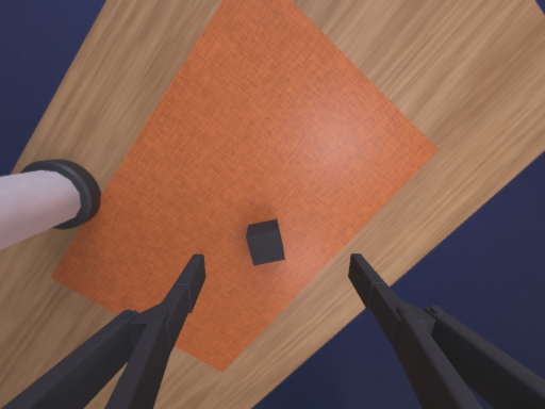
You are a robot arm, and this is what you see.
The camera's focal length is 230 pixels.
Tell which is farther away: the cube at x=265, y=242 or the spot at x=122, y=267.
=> The spot at x=122, y=267 is further away.
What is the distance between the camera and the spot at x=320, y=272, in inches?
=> Somewhere near 13.9in.
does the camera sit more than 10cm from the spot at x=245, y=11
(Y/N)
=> Y
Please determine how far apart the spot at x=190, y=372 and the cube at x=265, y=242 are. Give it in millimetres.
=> Estimated: 306mm.
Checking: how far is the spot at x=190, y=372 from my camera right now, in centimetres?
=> About 40.6cm.
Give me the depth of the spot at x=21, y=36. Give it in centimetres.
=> Somewhere near 92.6cm.
